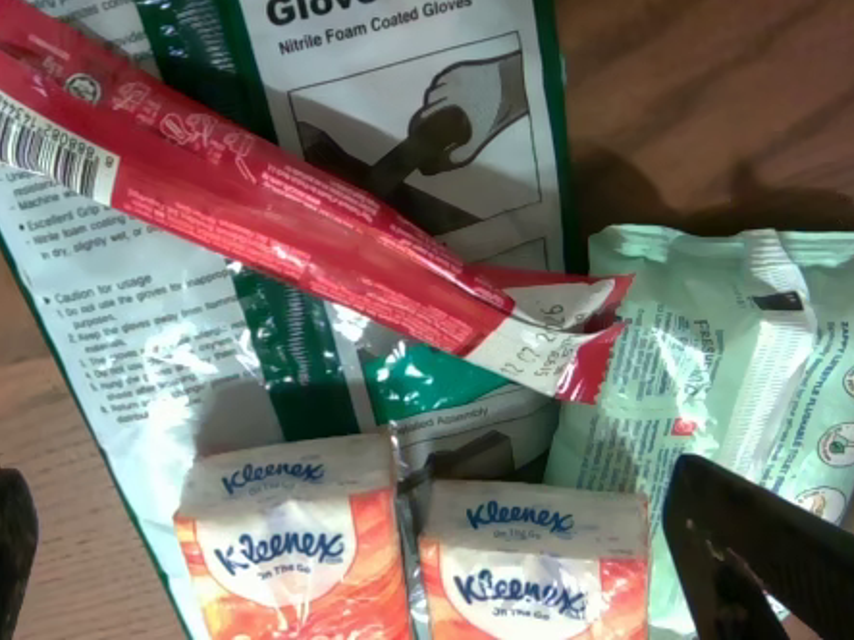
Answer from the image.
**Question:** What's the z-distance of the orange Kleenex tissue pack at pixel (286,517) from the camera? Answer in a sentence.
**Answer:** The orange Kleenex tissue pack at pixel (286,517) appears at a camera distance of 14.2 cm.

**Question:** How much approach distance remains between the fingertips and the white-green wipes packet at pixel (773,315)? Answer in a sentence.
**Answer:** The approach depth from the fingertips to the white-green wipes packet at pixel (773,315) is about 5.4 cm.

**Question:** Which way is the orange Kleenex tissue pack at pixel (286,517), left or right of the gripper jaws? Answer in a sentence.
**Answer:** Aligning the TCP with the orange Kleenex tissue pack at pixel (286,517) requires a shift to the left.

**Question:** which way to nudge the arm for the white-green wipes packet at pixel (773,315), left or right
Answer in a sentence.
**Answer:** For alignment with the white-green wipes packet at pixel (773,315), the direction of travel is right.

